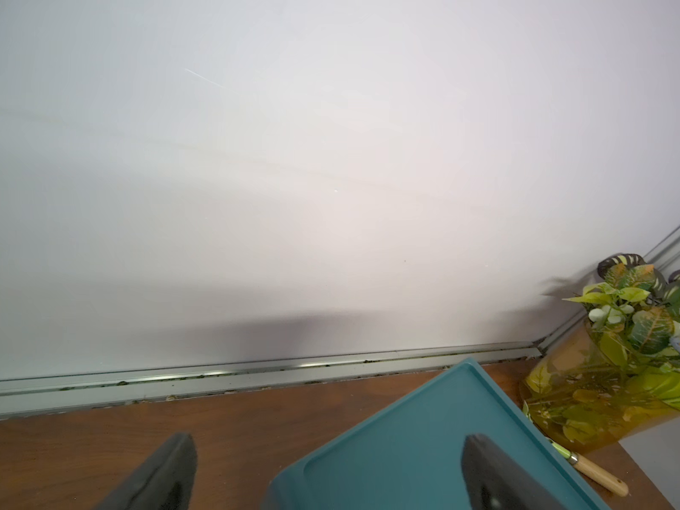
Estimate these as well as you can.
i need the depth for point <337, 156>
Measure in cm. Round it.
The distance from the camera to point <337, 156> is 26 centimetres.

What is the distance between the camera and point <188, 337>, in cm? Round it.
The camera is separated from point <188, 337> by 35 centimetres.

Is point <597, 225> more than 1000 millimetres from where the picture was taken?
No

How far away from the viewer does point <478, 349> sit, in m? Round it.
Seen from the camera, point <478, 349> lies at a depth of 0.59 metres.

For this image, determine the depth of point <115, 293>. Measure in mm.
Relative to the camera, point <115, 293> sits at a depth of 280 millimetres.

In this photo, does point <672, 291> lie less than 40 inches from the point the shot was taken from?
Yes

